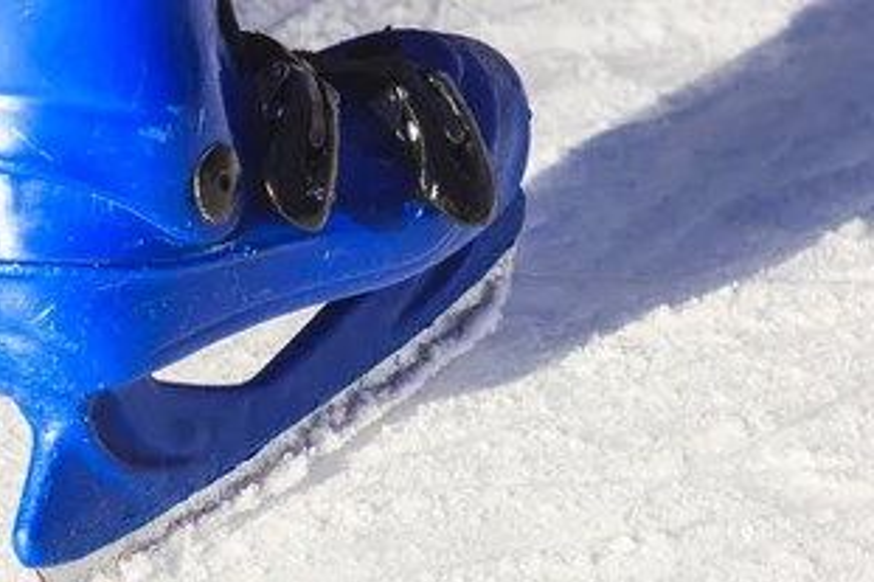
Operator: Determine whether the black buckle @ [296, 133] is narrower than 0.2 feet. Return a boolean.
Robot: True
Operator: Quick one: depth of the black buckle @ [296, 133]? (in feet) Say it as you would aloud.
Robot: Five feet.
